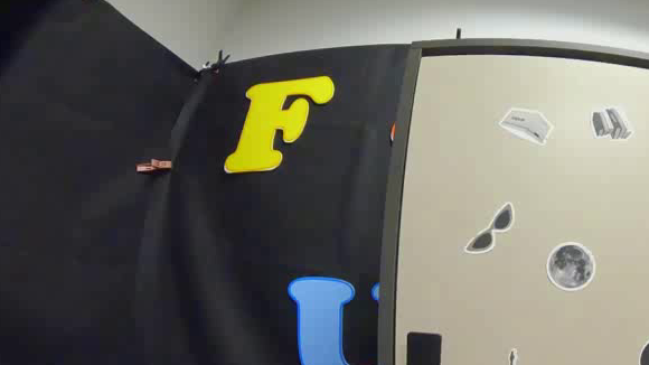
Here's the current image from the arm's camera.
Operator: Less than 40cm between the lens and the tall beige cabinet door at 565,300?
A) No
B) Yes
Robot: B) Yes
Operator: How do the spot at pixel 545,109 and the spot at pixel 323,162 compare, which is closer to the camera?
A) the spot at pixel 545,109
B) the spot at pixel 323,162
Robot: A) the spot at pixel 545,109
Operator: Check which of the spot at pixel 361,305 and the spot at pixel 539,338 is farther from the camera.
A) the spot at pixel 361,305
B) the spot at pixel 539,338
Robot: A) the spot at pixel 361,305
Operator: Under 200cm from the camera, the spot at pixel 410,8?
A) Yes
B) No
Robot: A) Yes
